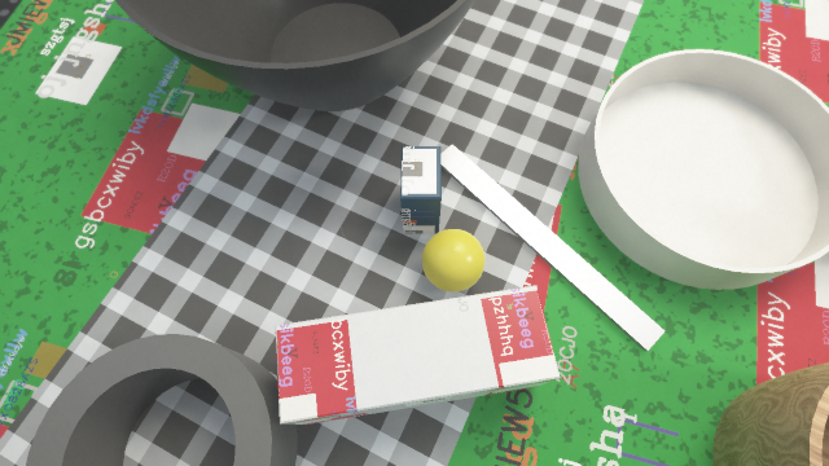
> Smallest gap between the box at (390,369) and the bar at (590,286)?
About 0.035 m
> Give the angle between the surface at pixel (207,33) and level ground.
About 60°
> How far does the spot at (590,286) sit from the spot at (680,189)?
About 0.090 m
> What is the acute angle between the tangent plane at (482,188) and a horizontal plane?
About 1°
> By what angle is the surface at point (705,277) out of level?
About 90°
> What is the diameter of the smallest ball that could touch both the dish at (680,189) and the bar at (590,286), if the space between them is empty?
About 0.022 m
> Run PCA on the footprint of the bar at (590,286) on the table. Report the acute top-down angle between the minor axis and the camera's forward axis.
About 47°
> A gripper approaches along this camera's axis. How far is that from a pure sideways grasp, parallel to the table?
About 68°
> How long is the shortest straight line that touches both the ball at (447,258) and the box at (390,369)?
About 0.012 m
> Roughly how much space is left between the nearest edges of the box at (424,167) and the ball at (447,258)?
About 0.007 m
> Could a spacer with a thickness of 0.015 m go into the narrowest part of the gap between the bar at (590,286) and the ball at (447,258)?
Yes
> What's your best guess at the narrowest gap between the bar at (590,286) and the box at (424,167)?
About 0.012 m
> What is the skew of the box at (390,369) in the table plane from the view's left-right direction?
About 9°
